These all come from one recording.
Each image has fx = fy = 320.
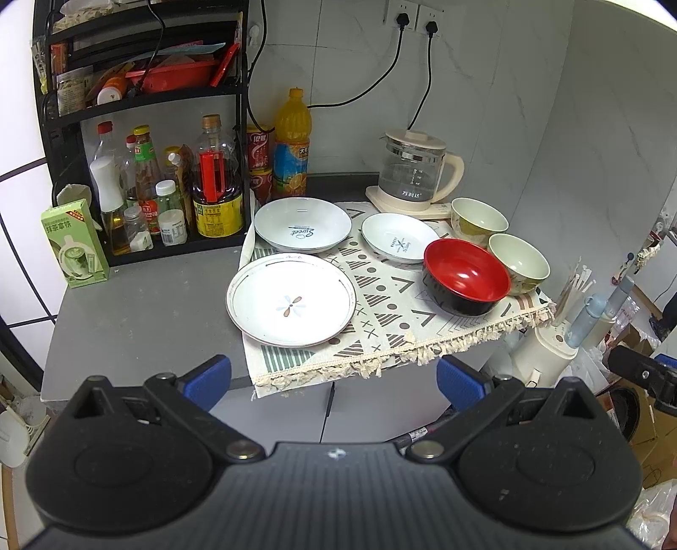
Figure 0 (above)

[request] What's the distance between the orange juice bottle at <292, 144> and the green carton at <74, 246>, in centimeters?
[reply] 48.3 centimetres.
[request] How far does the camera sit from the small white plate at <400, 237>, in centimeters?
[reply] 67.1 centimetres.
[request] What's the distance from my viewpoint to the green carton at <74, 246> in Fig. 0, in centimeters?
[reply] 41.1 centimetres.
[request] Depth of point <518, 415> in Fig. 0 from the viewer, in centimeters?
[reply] 8.1 centimetres.
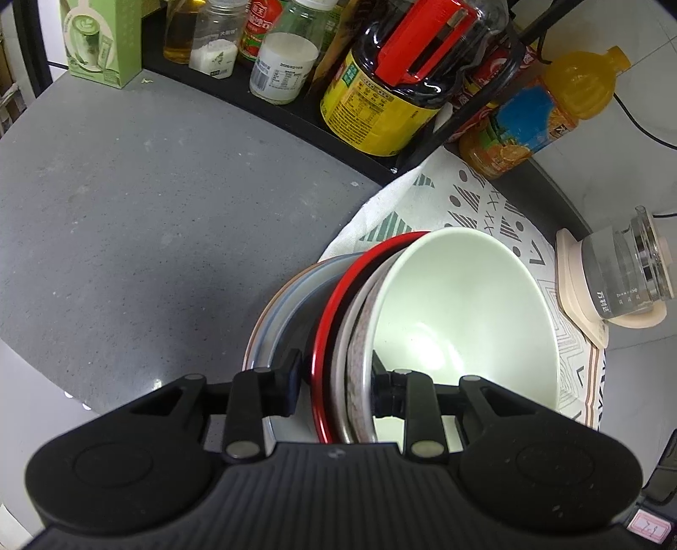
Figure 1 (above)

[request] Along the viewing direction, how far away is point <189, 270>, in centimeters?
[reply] 21.4 centimetres.
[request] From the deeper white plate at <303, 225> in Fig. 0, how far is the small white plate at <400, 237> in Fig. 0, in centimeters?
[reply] 21.2 centimetres.
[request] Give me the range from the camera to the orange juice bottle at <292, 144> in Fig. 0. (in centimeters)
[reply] 62.3 centimetres.
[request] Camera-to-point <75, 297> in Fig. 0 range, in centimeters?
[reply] 44.5 centimetres.
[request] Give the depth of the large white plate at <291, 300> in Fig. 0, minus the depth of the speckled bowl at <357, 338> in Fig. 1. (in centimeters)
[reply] 38.1 centimetres.
